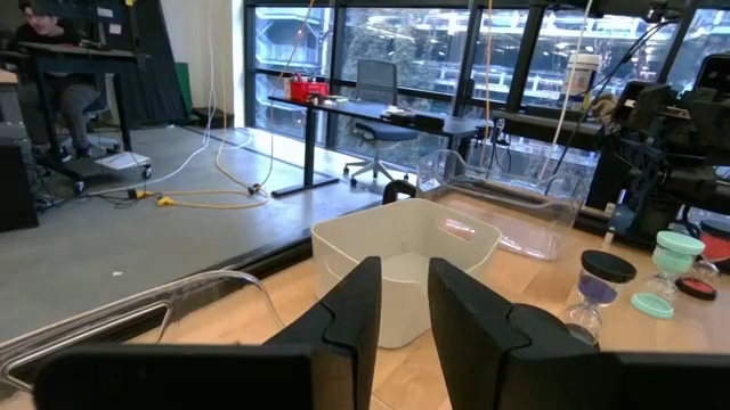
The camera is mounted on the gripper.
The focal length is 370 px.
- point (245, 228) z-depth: 248cm
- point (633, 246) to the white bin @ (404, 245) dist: 43cm
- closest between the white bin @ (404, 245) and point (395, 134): the white bin @ (404, 245)
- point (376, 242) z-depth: 48cm
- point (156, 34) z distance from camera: 452cm
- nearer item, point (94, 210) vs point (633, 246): point (633, 246)
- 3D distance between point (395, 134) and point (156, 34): 343cm
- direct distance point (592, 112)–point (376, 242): 112cm
